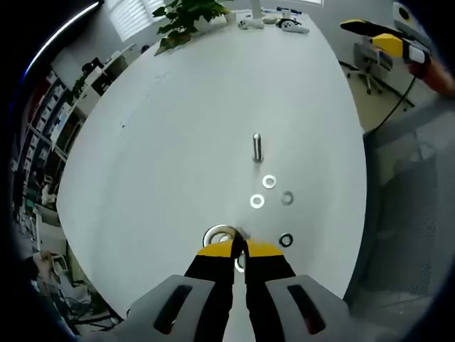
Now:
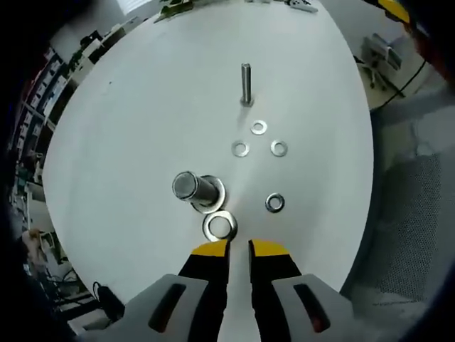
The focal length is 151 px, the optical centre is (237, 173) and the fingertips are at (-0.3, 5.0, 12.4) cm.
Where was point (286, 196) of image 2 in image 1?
[294, 234]
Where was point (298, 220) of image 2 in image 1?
[303, 250]
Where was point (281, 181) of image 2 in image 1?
[289, 223]
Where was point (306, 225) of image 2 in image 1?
[309, 252]
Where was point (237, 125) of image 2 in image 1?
[251, 181]
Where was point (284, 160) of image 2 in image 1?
[291, 207]
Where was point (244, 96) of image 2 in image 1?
[255, 155]
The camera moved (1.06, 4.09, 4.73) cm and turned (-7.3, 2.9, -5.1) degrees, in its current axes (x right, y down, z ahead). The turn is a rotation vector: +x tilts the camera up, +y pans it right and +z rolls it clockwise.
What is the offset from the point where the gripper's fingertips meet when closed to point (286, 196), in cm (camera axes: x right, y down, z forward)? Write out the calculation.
In image 1: (294, 234)
Lens distortion: too large to triangulate
Depth by eye ≈ 14.9 cm
Right of the camera ≈ 5.0 cm
Down from the camera ≈ 2.3 cm
From the fingertips = (right, down, depth) - fingertips = (5.0, 2.3, 14.9) - (-0.3, 5.0, 12.4) = (5.3, -2.7, 2.5) cm
Between the fingers? no
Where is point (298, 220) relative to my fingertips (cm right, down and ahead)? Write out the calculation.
In image 1: (303, 250)
Lens distortion: too large to triangulate
Depth by eye ≈ 14.2 cm
Right of the camera ≈ 6.2 cm
Down from the camera ≈ 4.8 cm
From the fingertips = (right, down, depth) - fingertips = (6.2, 4.8, 14.2) - (-0.3, 5.0, 12.4) = (6.5, -0.2, 1.8) cm
Between the fingers? no
